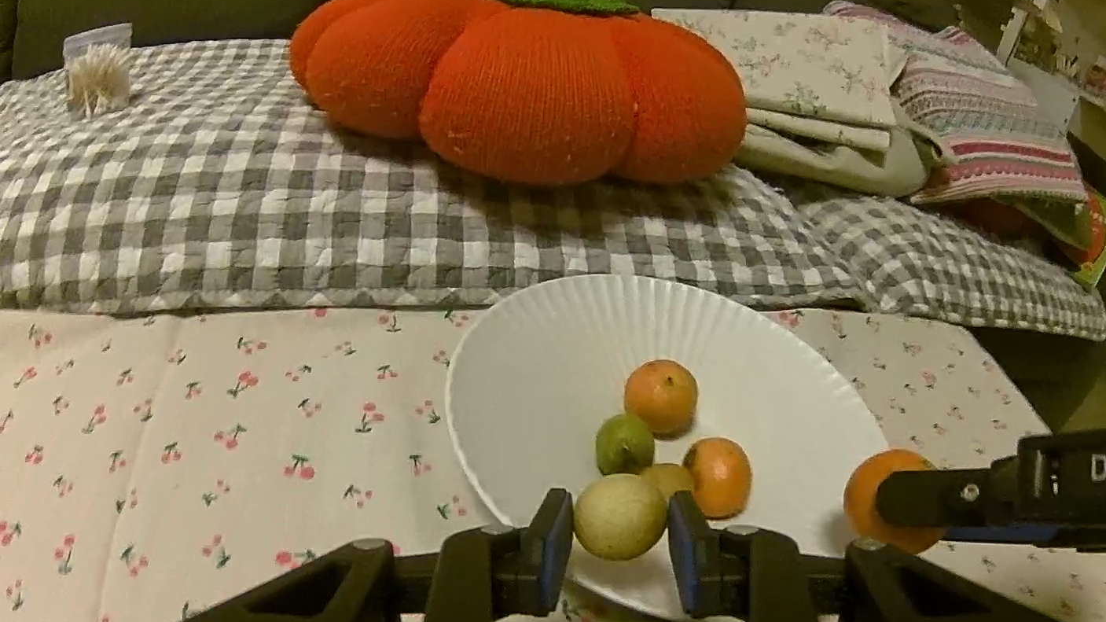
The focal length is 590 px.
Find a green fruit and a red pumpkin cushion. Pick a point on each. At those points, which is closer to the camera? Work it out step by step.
Green fruit: at (626, 442), depth ≈ 24.9 cm
Red pumpkin cushion: at (552, 87), depth ≈ 30.4 cm
Compare the depths: 24.9 < 30.4
Closer to the camera: green fruit
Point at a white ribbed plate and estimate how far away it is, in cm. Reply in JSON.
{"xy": [543, 367], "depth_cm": 27.9}
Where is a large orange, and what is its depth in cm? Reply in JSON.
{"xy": [862, 488], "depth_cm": 18.9}
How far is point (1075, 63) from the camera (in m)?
1.292
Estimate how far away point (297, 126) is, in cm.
33.6
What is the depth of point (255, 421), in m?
0.234
